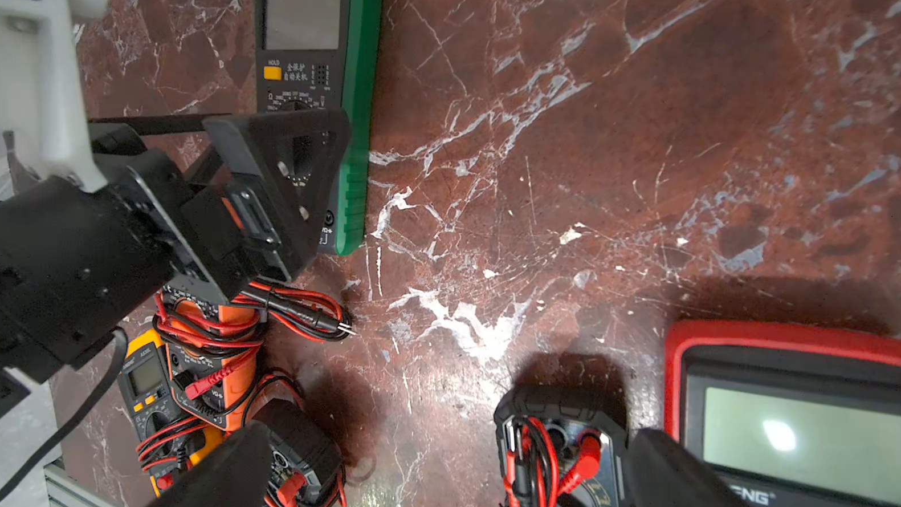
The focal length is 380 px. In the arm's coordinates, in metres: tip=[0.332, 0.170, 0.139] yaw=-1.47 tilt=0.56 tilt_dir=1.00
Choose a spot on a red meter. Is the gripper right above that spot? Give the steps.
Red meter: pixel (811, 443)
Spot straight below the gripper: (552, 293)
Error right in the picture ≈ 0.103 m
Error up in the picture ≈ -0.032 m
Picture right, in the arm's axes = (cos(yaw), sin(yaw)) = (cos(-1.47), sin(-1.47)) = (0.101, -0.995)
Picture up, in the arm's axes = (-sin(yaw), cos(yaw)) = (0.995, 0.101)
Move = error right × picture right + error up × picture up = 0.103 × (0.101, -0.995) + (-0.032) × (0.995, 0.101) = (-0.021, -0.106) m
Goal = tip + move = (0.332, 0.170) + (-0.021, -0.106) = (0.311, 0.064) m
Distance to move = √((-0.021)² + (-0.106)²) = 0.108 m
Lined up (within 0.02 m)? 0.108 ≥ 0.02, so no
